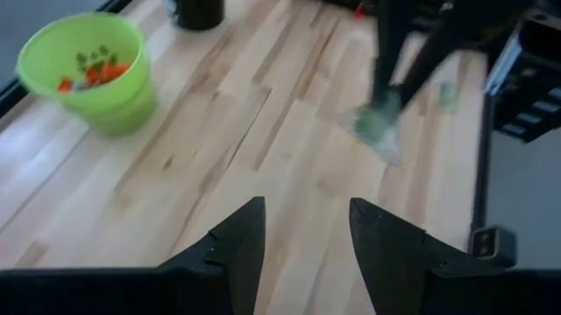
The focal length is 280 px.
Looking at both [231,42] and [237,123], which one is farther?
[231,42]

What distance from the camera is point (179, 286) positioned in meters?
0.036

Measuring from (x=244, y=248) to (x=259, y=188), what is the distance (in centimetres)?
35.0

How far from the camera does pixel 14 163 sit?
409 mm

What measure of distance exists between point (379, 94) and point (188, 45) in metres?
0.486

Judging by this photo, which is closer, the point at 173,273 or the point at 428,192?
the point at 173,273

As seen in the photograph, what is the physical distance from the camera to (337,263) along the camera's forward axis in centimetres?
37.4

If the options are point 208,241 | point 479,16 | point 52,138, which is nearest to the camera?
point 208,241

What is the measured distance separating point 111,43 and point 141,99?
0.113m

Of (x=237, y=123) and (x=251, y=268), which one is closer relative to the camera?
(x=251, y=268)

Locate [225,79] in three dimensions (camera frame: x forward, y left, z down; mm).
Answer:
(507, 102, -145)

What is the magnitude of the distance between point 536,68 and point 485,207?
0.360 metres

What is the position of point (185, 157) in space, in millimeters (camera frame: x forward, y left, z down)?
(431, 148, -3)

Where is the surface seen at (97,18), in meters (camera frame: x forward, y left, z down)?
(0.399, 0.263, -0.201)

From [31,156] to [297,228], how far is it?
0.406 m

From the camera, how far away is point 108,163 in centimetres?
41.8

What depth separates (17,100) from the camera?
455 mm

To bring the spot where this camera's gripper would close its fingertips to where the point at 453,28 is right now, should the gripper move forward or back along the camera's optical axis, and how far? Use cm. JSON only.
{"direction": "forward", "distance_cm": 2.8}

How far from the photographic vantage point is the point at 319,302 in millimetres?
352

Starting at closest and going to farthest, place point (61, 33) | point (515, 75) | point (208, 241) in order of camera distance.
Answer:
point (208, 241)
point (61, 33)
point (515, 75)

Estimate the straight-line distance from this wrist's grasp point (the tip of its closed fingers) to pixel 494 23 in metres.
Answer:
0.125

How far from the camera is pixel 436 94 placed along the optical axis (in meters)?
0.523

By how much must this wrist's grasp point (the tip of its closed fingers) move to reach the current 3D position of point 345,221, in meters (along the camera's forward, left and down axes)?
(0.292, -0.079, 0.068)

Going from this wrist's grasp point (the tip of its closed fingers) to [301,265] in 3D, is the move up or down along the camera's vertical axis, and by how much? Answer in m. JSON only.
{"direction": "down", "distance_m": 0.119}

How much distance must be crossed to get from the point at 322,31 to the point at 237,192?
0.387 m

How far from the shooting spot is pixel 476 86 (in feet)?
1.773

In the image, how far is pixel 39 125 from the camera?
0.440m
